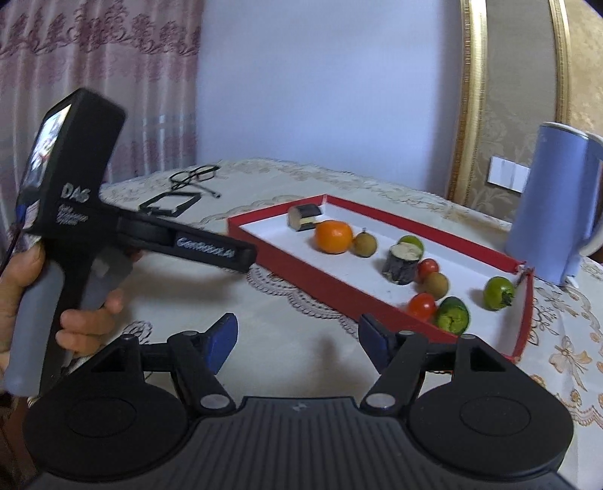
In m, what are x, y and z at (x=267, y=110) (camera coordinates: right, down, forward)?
(-0.134, -0.614, 1.113)

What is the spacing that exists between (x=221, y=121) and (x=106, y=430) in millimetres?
1416

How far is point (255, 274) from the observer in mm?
279

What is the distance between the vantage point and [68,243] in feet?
0.366

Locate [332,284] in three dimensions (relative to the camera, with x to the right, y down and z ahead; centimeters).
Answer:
(2.7, 2.6, 22.2)

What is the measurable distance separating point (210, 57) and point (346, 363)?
4.898 ft

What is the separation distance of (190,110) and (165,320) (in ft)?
4.556

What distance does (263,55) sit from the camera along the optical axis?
3.342 feet

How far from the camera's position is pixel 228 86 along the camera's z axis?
1146mm

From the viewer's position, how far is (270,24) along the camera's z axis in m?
0.940

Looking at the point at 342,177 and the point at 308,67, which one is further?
the point at 308,67

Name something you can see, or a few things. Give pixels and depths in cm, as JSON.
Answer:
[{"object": "red tray", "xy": [320, 279], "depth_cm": 23.0}, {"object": "orange", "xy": [334, 236], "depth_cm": 31.0}]

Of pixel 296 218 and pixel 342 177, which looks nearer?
pixel 296 218

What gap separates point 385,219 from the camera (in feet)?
1.240

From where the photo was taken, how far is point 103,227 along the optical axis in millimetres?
120

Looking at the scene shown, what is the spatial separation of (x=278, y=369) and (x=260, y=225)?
21.8cm

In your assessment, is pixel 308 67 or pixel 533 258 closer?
pixel 533 258

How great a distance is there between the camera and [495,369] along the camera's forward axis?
0.064 m
